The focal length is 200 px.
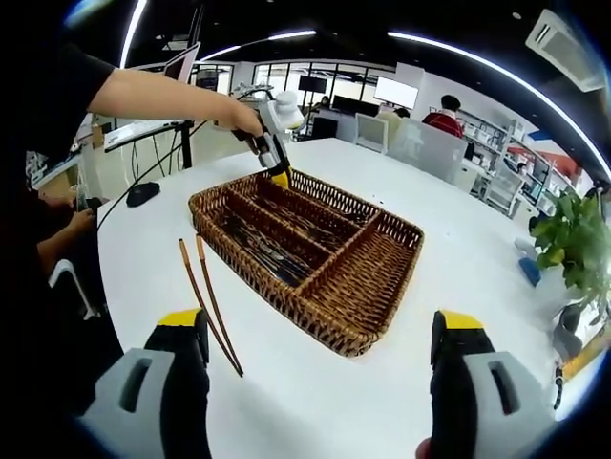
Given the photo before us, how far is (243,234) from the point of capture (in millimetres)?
315

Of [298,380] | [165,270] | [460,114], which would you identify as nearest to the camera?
[298,380]

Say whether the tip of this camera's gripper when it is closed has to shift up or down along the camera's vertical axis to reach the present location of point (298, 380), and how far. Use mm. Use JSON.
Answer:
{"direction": "down", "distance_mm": 105}

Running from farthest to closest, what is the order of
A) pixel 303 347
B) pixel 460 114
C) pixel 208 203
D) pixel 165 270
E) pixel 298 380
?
pixel 460 114 > pixel 208 203 > pixel 165 270 > pixel 303 347 > pixel 298 380

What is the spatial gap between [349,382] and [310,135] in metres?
4.06

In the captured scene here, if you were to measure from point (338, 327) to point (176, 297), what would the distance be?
204mm

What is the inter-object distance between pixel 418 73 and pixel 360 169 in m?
4.82

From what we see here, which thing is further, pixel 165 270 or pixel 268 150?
pixel 268 150

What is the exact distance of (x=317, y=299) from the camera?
0.790ft

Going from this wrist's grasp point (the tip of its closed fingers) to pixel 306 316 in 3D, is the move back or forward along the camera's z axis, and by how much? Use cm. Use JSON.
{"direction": "forward", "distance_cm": 6.9}

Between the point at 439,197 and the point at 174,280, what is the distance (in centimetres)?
80.8

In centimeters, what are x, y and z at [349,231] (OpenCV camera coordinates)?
(5.6, 1.1, 32.5)

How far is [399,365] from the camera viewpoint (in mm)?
181

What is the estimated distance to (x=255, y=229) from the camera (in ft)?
1.09

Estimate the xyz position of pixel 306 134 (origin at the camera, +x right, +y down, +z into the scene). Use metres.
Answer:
(-0.175, -1.805, 3.739)

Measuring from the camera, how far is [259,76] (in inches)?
184.97

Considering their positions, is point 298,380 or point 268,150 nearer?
point 298,380

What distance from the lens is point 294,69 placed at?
4438mm

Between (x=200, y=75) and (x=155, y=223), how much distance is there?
19.631 feet

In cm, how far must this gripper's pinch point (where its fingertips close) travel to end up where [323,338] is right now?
9.6

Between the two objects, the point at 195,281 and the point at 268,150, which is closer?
the point at 195,281

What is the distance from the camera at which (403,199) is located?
21.84 inches

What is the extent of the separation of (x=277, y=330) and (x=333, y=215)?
20.3 cm

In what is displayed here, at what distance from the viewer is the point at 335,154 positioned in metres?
0.79

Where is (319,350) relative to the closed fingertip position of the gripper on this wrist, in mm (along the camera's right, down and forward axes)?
(-7, 84, 65)

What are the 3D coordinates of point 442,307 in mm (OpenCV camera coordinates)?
(203, 132, 257)

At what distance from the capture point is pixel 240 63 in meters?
4.17
